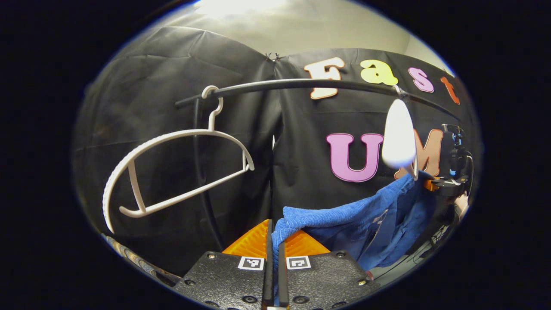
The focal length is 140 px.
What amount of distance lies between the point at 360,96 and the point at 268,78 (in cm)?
69.1

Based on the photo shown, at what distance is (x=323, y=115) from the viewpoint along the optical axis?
2.590 ft

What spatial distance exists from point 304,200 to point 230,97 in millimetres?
837

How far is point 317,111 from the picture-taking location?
81.3 centimetres

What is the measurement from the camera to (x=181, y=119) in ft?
1.290

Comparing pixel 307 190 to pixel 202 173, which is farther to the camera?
pixel 307 190

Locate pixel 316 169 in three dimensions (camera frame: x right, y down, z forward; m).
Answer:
(0.256, 0.089, 0.827)

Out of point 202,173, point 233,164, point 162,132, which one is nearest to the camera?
point 202,173

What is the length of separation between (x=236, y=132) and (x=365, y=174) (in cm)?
73.9

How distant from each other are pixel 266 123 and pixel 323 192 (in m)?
0.622

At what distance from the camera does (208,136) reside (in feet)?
1.705

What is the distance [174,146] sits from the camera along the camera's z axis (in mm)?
372

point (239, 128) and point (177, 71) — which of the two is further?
point (239, 128)

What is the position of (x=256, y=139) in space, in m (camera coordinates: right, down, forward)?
(-0.109, -0.114, 0.791)

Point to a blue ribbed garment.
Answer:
(344,218)

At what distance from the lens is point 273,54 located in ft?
3.224

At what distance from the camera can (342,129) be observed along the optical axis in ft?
2.352

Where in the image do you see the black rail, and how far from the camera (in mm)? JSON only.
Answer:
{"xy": [301, 84], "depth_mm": 185}

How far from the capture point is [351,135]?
683 millimetres
